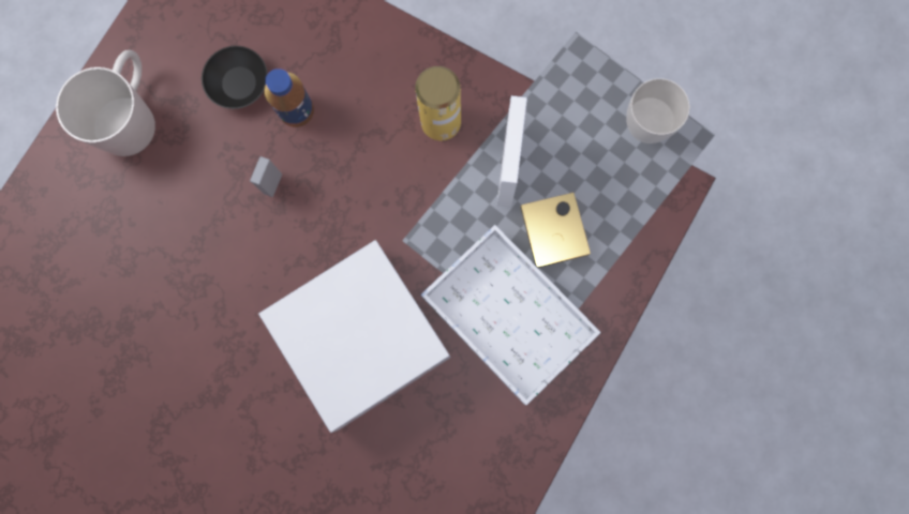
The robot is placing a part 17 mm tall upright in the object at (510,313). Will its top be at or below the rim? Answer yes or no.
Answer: Yes
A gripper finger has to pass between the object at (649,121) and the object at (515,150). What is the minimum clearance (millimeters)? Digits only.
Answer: 136
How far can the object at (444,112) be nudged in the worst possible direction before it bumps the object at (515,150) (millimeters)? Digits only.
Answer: 61
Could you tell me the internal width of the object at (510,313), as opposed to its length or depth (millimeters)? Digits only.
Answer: 119
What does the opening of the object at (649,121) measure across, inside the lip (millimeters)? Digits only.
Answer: 71
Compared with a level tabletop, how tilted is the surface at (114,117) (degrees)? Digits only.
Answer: 0
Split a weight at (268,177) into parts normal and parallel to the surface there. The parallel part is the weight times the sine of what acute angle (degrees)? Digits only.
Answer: 89
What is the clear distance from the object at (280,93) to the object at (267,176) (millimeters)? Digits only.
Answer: 64
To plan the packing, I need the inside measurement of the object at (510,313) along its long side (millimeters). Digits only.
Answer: 178
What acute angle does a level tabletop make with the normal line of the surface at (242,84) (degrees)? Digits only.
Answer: 90
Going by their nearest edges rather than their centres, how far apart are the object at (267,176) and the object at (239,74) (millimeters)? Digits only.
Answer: 87
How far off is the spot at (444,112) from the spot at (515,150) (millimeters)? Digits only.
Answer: 100
